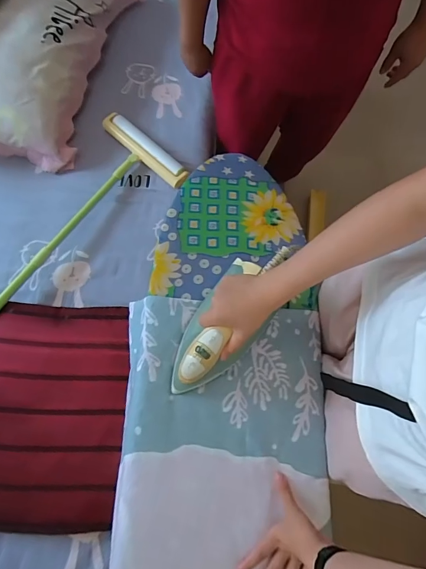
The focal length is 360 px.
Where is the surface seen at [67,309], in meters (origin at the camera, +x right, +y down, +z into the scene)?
(-0.328, 0.053, 0.800)

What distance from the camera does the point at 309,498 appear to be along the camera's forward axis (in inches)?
21.83

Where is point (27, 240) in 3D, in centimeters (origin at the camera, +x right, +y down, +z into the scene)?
(-45.3, -11.1, 85.6)

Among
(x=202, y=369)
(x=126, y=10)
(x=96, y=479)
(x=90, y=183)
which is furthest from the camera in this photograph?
(x=126, y=10)

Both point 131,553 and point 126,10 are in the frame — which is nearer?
point 131,553

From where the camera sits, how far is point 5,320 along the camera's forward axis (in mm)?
758

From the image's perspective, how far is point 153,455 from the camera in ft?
1.822

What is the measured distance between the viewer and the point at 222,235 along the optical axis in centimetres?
66.4

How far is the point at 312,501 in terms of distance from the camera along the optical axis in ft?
1.813

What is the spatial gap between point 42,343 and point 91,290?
0.521 ft

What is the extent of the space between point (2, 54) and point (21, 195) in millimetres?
324

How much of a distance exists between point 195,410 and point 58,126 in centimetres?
74.8

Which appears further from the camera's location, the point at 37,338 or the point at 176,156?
the point at 176,156

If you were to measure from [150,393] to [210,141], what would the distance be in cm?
70.6

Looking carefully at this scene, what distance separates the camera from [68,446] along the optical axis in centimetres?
70.2

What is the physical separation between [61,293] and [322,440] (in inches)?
24.43

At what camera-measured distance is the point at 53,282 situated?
2.722 feet

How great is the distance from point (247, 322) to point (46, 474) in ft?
1.663

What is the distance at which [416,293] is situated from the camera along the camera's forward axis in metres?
0.417

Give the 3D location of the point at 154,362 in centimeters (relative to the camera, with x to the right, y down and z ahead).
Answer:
(-9.6, 12.5, 59.3)

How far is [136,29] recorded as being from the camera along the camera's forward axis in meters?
1.000

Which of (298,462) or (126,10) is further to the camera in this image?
(126,10)

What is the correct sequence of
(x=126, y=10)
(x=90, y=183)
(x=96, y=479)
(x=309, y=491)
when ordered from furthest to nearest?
(x=126, y=10)
(x=90, y=183)
(x=96, y=479)
(x=309, y=491)
